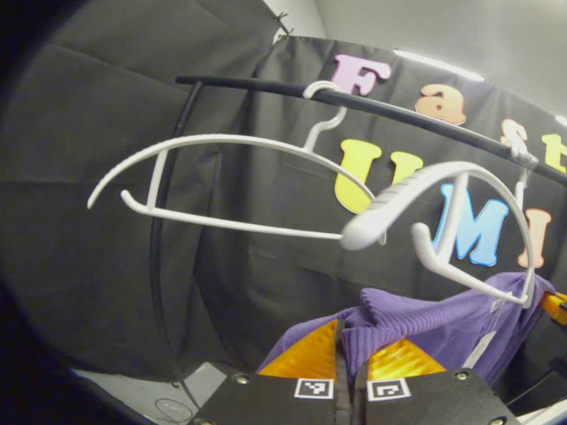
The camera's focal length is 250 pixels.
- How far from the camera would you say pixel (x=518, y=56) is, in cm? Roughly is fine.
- 99 cm
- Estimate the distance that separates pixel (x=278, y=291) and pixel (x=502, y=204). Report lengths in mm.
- 998 mm
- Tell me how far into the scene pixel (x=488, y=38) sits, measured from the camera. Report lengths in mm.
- 1059 mm
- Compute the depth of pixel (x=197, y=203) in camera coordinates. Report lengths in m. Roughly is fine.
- 0.93 m
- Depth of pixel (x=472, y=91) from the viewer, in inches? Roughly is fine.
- 30 in
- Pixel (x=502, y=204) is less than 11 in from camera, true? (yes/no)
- no
